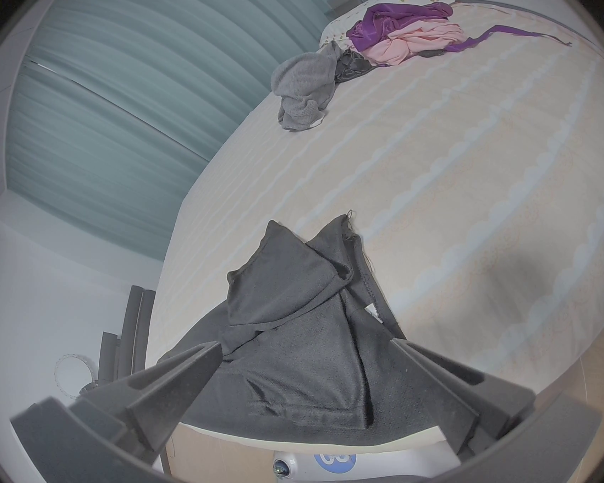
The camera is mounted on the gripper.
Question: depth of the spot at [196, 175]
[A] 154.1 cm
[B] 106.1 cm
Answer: [A] 154.1 cm

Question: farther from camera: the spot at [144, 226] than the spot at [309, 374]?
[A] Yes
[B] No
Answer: [A] Yes

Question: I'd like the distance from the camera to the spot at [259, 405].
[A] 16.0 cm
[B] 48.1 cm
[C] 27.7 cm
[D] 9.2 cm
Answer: [A] 16.0 cm

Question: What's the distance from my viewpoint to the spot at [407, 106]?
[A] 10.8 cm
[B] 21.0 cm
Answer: [B] 21.0 cm

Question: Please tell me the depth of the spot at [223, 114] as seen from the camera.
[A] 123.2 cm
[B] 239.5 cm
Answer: [A] 123.2 cm

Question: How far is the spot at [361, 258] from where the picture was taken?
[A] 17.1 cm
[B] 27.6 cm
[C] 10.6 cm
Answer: [A] 17.1 cm

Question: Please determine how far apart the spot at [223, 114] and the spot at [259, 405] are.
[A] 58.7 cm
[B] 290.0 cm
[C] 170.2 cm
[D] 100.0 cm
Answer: [C] 170.2 cm

